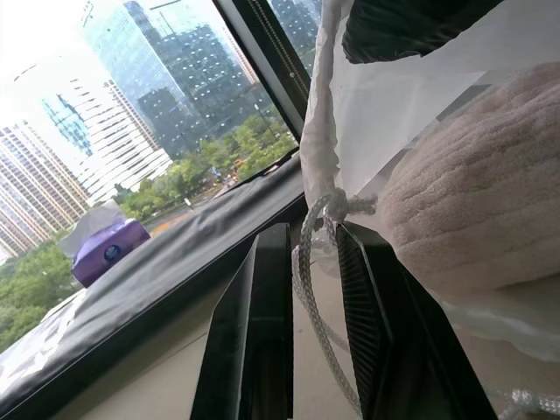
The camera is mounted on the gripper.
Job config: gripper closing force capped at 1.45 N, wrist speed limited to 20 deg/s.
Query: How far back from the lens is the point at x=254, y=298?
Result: 2.6 inches
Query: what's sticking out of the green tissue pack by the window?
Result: The pack is purple, not green, and a white tissue is sticking out of it.
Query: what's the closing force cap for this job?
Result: The closing force is capped at 1.45 N.
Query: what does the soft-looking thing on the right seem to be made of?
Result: plush, fleecy fabric
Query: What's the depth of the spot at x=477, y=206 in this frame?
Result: 5.3 inches
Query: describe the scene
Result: Black gripper jaws reach toward a knotted pale cord on a white drawstring edge, with a fuzzy beige item to the right and a window on the left looking out on trees and tall buildings.
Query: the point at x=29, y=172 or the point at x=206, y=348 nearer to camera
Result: the point at x=206, y=348
